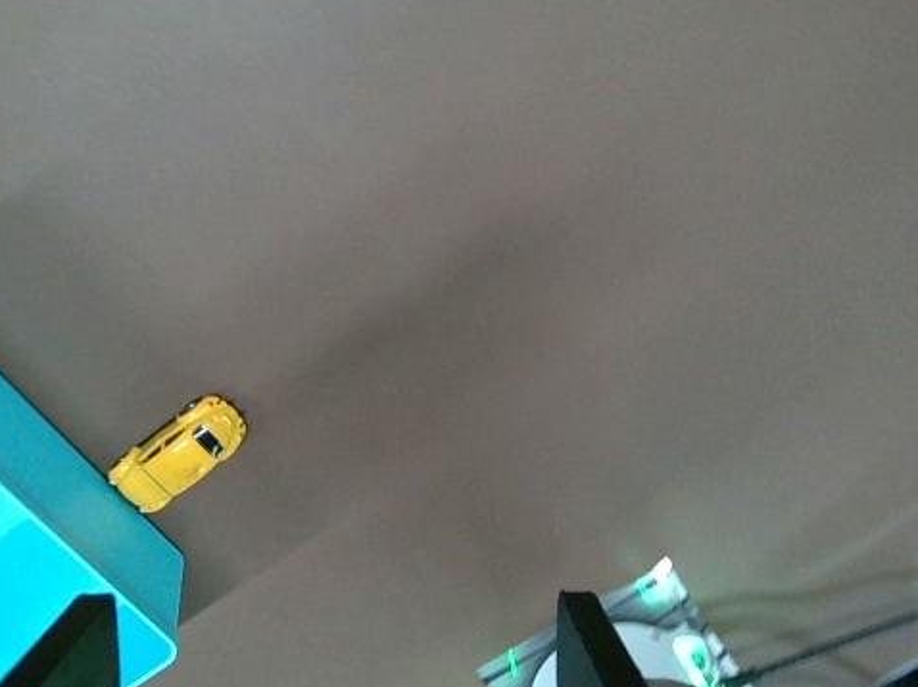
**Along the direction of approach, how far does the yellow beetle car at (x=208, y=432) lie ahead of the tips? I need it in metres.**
0.363 metres

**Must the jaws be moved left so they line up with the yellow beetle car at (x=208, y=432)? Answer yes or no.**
Yes

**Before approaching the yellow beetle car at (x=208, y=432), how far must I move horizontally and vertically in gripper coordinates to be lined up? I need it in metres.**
0.117 metres to the left, 0.047 metres down

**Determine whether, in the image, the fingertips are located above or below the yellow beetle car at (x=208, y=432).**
Below

